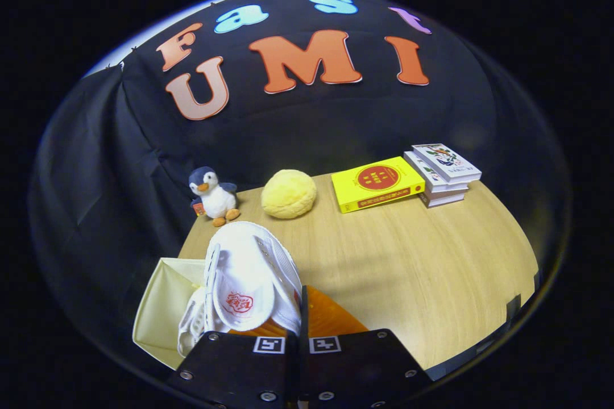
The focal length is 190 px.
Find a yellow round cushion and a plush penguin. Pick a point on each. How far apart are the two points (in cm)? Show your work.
Yellow round cushion: pixel (289, 189), depth ≈ 49.5 cm
Plush penguin: pixel (216, 192), depth ≈ 57.0 cm
Gap across the image ≈ 24.5 cm
Depth gap = 57.0 - 49.5 = 7.5 cm
Straight-line distance = sqrt(gap across the image^2 + depth gap^2) = sqrt(24.5^2 + 7.5^2) = 25.6 cm
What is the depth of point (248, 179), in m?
0.82
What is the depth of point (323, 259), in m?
0.42
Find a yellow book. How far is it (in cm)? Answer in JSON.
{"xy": [375, 183], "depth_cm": 49.7}
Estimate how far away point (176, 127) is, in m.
0.64
